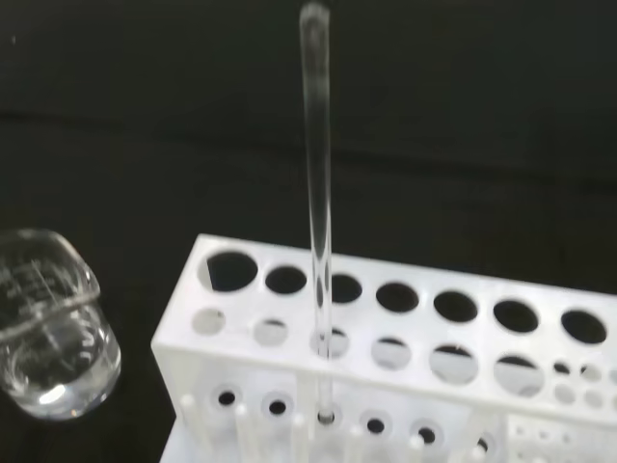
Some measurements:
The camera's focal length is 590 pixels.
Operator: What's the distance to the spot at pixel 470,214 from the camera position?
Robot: 452 mm
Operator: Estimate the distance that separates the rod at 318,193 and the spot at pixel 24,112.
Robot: 426 mm
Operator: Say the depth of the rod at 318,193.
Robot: 213 mm
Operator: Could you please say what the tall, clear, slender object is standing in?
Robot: The white rack with holes
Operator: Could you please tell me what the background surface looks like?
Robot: It is a plain, very dark, nearly black surface.
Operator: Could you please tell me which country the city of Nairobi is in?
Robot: Nairobi is in Kenya.
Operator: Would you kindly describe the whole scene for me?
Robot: A white rack with rows of round holes fills the lower right of the view, with a tall, clear, slender rod or tube standing upright in it. To the left is a clear glass beaker, partly cut off by the edge of the photo. Everything is set against a dark background, and the image is slightly blurry.
